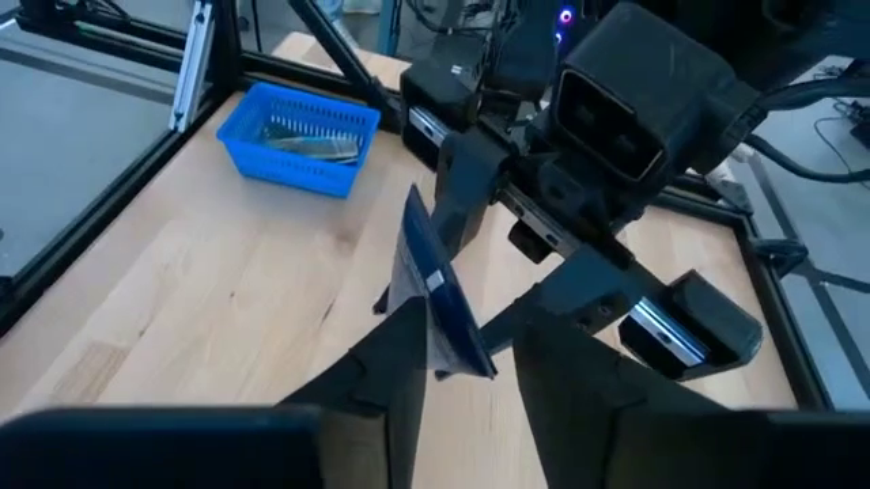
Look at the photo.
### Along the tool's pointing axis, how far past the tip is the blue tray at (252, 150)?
36.8 cm

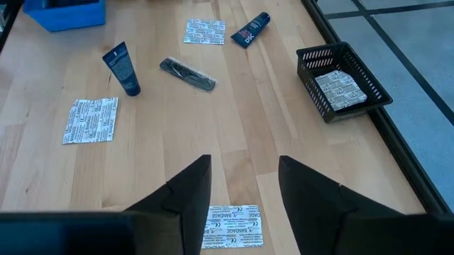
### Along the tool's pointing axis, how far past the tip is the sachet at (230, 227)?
16.1 cm

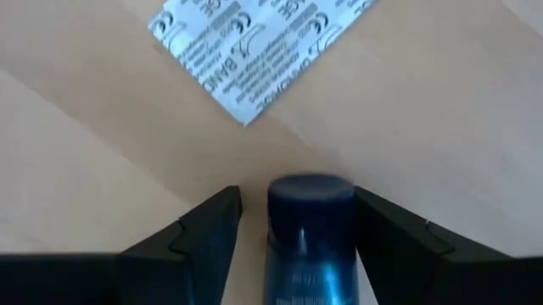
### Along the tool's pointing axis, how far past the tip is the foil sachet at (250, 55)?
1.7 cm

